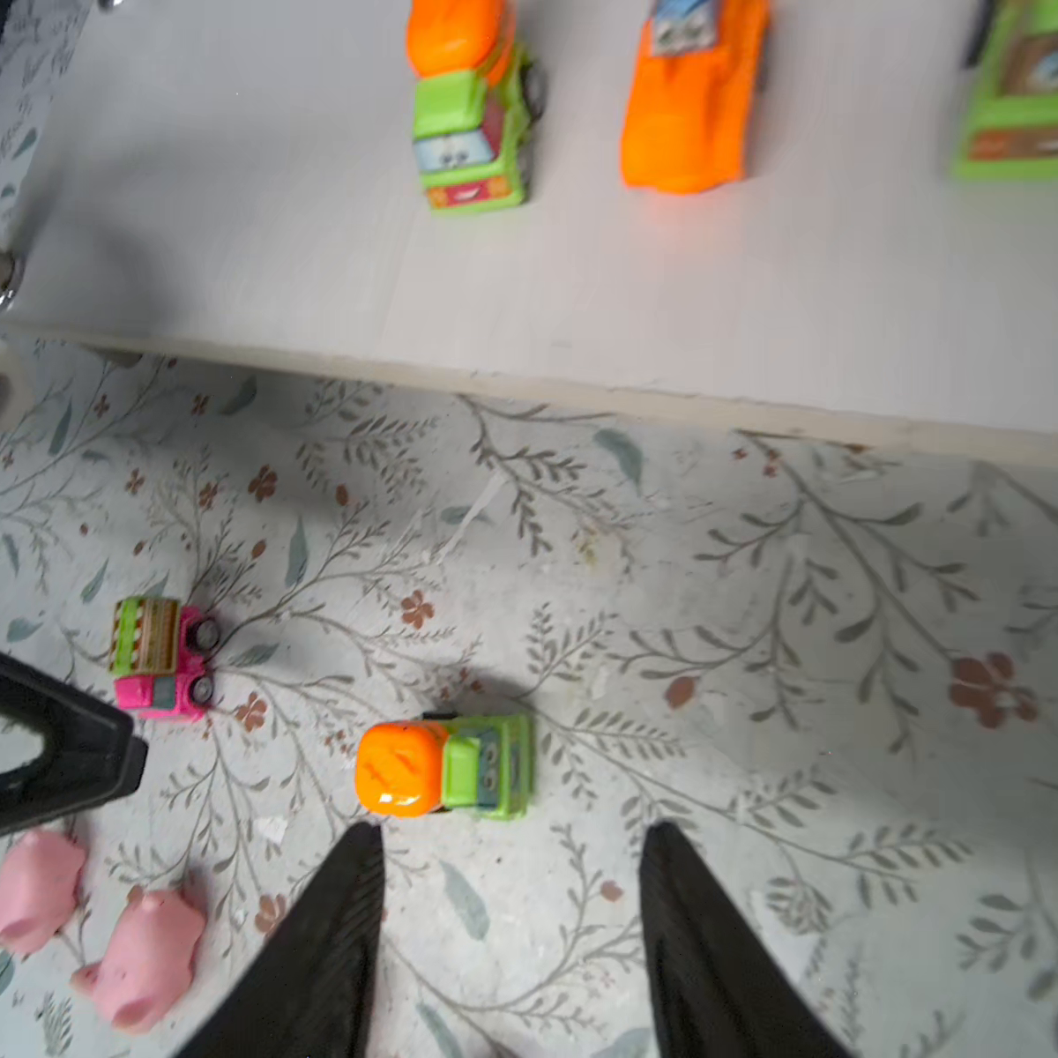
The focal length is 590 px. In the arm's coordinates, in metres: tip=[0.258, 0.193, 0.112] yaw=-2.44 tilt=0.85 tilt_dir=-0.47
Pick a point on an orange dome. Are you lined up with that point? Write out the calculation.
Orange dome: pixel (400, 770)
Spot straight below the gripper: (641, 781)
Error right in the picture ≈ -0.065 m
Error up in the picture ≈ 0.004 m
Picture right, in the arm's axes = (cos(yaw), sin(yaw)) = (cos(-2.44), sin(-2.44)) = (-0.764, -0.645)
Picture up, in the arm's axes = (-sin(yaw), cos(yaw)) = (0.645, -0.764)
Move = error right × picture right + error up × picture up = -0.065 × (-0.764, -0.645) + 0.004 × (0.645, -0.764) = (0.052, 0.039) m
New position = tip + move = (0.258, 0.193) + (0.052, 0.039) = (0.310, 0.232) m
Distance to move = √(0.052² + 0.039²) = 0.065 m
Lined up (within 0.02 m)? 0.065 ≥ 0.02, so no
